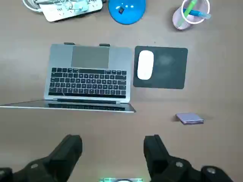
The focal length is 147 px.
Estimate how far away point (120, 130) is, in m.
0.64
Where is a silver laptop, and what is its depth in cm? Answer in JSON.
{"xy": [89, 76], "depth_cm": 53.0}
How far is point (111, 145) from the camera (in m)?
0.65
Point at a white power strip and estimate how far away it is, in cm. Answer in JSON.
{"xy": [72, 9], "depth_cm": 51.7}
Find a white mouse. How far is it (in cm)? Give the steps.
Location: (145, 64)
Edges: (143, 79), (147, 50)
Apparent size = sqrt((147 - 143)^2 + (79 - 50)^2) = 29 px
Actual size: about 11.3 cm
Distance from the camera = focal length * actual size / apparent size = 147 * 11.3 / 29 = 57.3 cm
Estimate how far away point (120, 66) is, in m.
0.54
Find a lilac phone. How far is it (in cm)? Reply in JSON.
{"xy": [190, 119], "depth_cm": 54.9}
